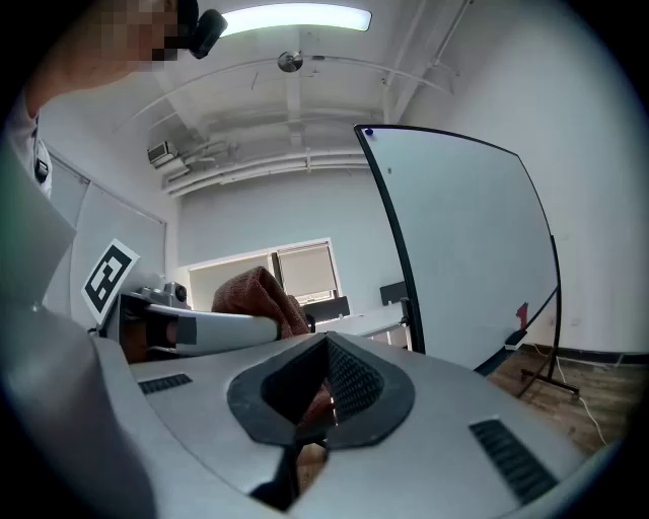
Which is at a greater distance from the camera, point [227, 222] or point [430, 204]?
point [227, 222]
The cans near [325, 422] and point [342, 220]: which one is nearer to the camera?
I can't tell, because I don't see any cans.
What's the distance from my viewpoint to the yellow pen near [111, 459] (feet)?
I can't tell, because I don't see any yellow pen.
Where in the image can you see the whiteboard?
[461, 243]
